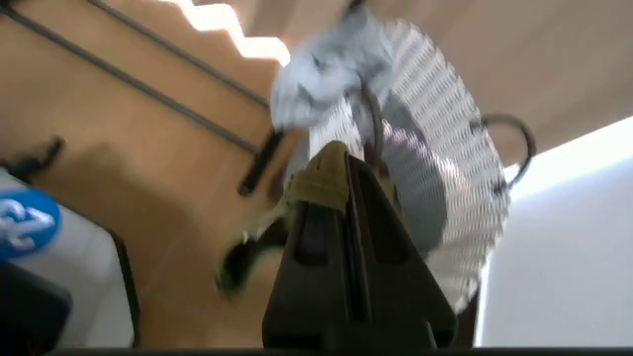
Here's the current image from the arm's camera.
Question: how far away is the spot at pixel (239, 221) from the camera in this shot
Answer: approx. 79 cm

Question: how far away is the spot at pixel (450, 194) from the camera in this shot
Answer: approx. 67 cm

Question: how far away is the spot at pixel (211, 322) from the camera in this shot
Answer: approx. 70 cm

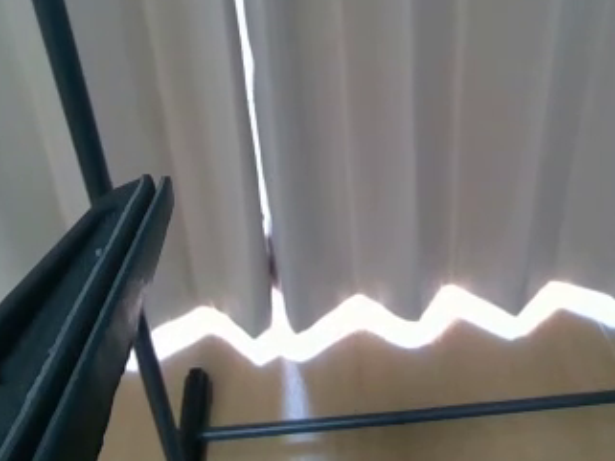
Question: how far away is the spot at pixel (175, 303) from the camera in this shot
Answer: approx. 106 cm

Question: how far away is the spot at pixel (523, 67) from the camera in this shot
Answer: approx. 78 cm

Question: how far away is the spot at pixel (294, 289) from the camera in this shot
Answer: approx. 100 cm

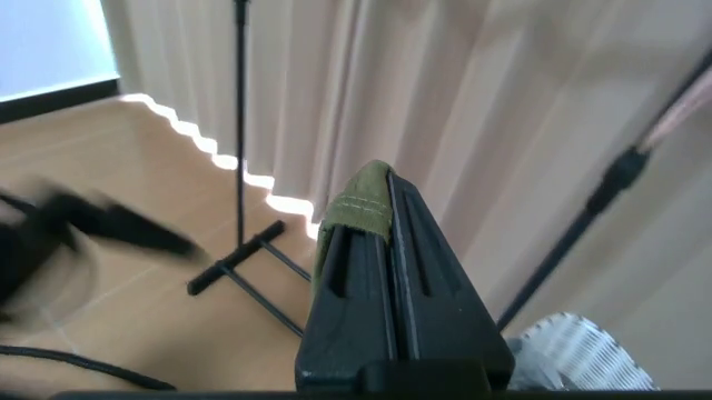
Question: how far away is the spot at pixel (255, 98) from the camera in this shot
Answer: approx. 114 cm

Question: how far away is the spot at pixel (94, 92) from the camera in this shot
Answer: approx. 176 cm

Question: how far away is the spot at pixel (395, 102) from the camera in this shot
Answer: approx. 89 cm

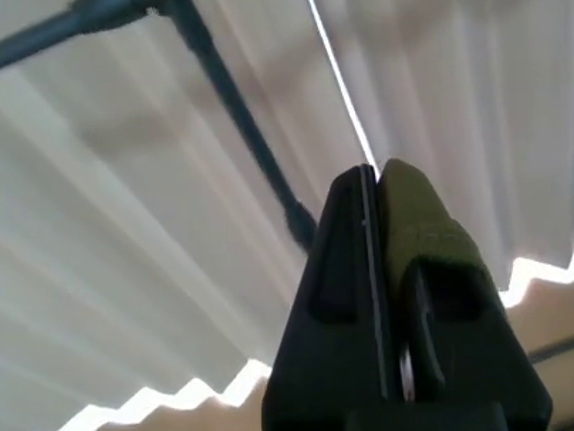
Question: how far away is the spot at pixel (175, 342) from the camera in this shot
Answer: approx. 121 cm

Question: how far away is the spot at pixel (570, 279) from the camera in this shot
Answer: approx. 115 cm

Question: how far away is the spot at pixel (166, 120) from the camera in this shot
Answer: approx. 74 cm

